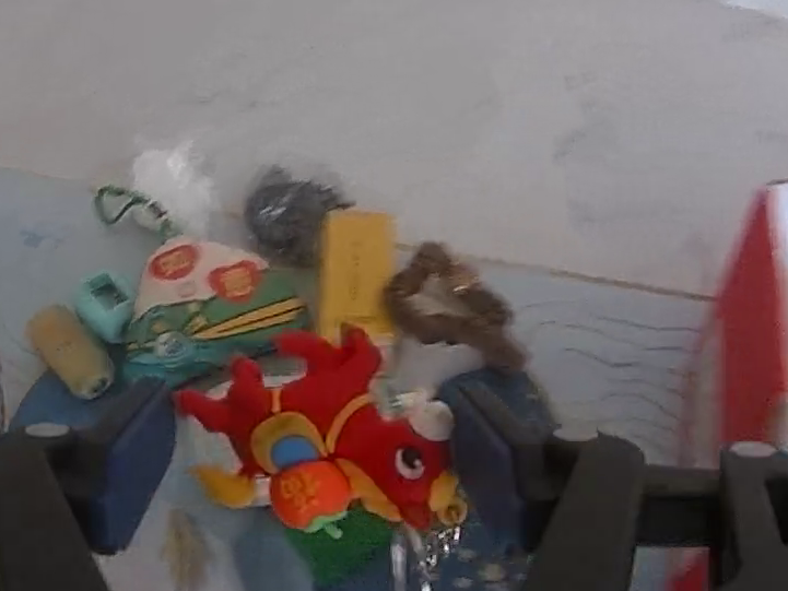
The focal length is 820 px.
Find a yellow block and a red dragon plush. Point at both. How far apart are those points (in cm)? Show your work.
Yellow block: pixel (356, 275), depth ~ 34.7 cm
Red dragon plush: pixel (336, 434), depth ~ 13.0 cm
Offset in the image plane ~ 1.6 cm
Depth offset = 34.7 - 13.0 = 21.7 cm
Straight-line distance = sqrt(offset in the image plane**2 + depth offset**2) = sqrt(1.6**2 + 21.7**2) = 21.8 cm
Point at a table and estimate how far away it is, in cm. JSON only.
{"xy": [336, 32], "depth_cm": 53.9}
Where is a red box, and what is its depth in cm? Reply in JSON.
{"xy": [750, 327], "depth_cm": 25.1}
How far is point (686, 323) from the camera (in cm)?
35.1
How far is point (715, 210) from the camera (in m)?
0.399
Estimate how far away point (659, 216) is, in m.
0.399
